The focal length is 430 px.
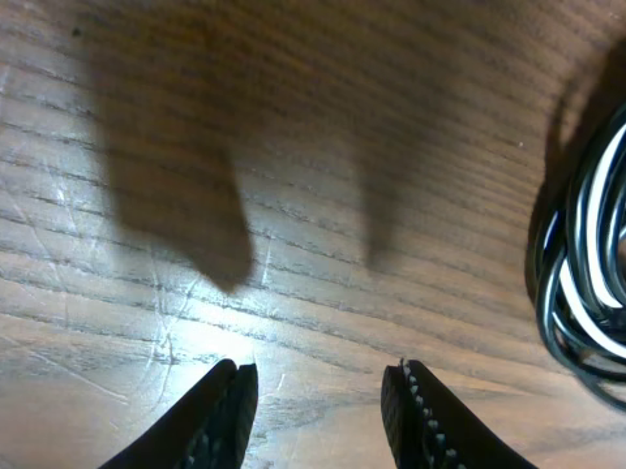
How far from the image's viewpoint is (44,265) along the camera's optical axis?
0.097 m

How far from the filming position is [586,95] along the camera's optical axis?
10.5 centimetres

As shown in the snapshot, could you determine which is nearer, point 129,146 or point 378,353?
point 129,146

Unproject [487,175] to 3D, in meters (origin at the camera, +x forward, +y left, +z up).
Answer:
(0.110, -0.046, 0.016)

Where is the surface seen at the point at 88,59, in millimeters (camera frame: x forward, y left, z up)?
(81, 43, 34)

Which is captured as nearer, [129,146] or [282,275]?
[129,146]

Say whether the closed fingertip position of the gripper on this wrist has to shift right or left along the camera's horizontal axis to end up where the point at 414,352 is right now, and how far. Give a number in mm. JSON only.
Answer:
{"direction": "right", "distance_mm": 31}

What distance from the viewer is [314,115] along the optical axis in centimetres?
9.4

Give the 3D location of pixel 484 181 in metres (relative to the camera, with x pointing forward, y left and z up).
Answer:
(0.110, -0.045, 0.014)

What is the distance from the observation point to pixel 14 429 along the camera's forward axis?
11.5 centimetres

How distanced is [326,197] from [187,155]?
0.034 m

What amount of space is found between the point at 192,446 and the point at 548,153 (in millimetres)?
108

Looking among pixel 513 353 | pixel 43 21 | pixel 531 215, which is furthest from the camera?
pixel 513 353

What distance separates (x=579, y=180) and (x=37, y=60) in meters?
0.125

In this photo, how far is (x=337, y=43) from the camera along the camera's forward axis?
0.291 ft

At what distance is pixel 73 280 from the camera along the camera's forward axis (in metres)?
0.100

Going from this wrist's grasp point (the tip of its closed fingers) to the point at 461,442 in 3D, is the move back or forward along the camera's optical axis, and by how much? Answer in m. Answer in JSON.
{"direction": "back", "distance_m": 0.036}

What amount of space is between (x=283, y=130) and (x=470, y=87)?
1.78 inches

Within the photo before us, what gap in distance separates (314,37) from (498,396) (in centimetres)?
13.6

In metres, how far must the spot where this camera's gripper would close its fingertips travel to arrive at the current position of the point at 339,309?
0.028

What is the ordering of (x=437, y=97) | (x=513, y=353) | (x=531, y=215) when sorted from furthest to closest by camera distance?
(x=513, y=353), (x=531, y=215), (x=437, y=97)

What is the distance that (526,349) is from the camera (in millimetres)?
143

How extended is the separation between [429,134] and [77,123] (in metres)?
0.077

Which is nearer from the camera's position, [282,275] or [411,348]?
[282,275]

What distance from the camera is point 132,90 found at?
0.085 meters

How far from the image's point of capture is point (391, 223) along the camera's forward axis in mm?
111

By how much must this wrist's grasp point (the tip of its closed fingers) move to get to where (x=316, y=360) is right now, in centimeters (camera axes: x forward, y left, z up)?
(3.1, 0.0, -0.4)
